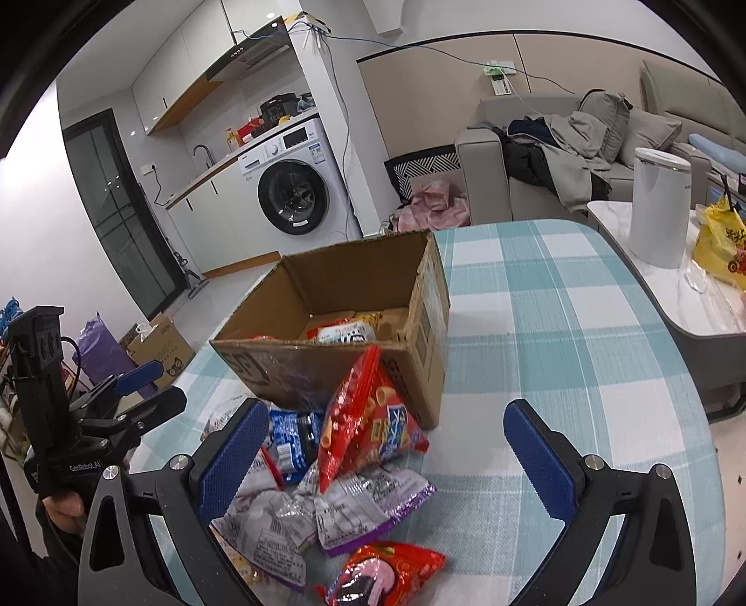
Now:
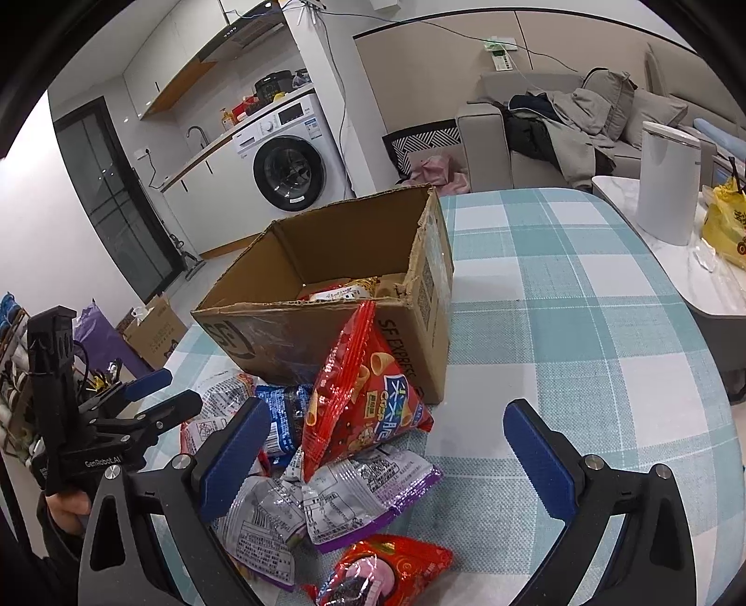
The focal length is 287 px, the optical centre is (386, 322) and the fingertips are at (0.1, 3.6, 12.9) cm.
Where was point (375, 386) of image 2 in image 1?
[380, 415]
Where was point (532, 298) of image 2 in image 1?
[521, 332]
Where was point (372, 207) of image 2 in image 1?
[376, 249]
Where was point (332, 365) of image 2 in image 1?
[344, 397]
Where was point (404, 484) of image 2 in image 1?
[403, 497]
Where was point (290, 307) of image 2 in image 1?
[306, 346]
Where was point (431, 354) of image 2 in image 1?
[427, 387]
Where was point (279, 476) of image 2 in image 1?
[293, 490]
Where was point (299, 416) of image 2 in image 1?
[310, 438]
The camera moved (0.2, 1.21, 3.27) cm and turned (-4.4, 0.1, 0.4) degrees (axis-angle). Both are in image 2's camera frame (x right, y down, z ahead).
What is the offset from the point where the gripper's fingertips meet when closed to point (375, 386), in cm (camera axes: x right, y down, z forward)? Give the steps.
Same point in image 1: (380, 415)
Lens distortion: small
Without the rotation = (380, 415) rotated by (4.4, -0.1, -0.4) degrees = (380, 391)
Shift in x = 380 − 375 = 5 px, too small to triangulate
Estimated depth ≈ 15.5 cm
Right of the camera = (x − centre x) × depth / focal length = (375 − 386) × 15.5 / 287 = -0.6 cm
Down from the camera = (y − centre y) × depth / focal length = (386 − 322) × 15.5 / 287 = 3.5 cm
From the fingertips = (right, down, depth) − fingertips = (-0.6, 3.5, 15.5) − (0.1, 3.6, 12.9) = (-0.7, -0.1, 2.6) cm
Between the fingers? no
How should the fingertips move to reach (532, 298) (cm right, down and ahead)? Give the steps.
Same point in image 1: (521, 332)
Lens distortion: too large to triangulate
Estimated depth ≈ 28.0 cm
Right of the camera ≈ 15.8 cm
Down from the camera ≈ -2.5 cm
From the fingertips = (right, down, depth) − fingertips = (15.8, -2.5, 28.0) − (0.1, 3.6, 12.9) = (15.7, -6.1, 15.1) cm
Between the fingers? no
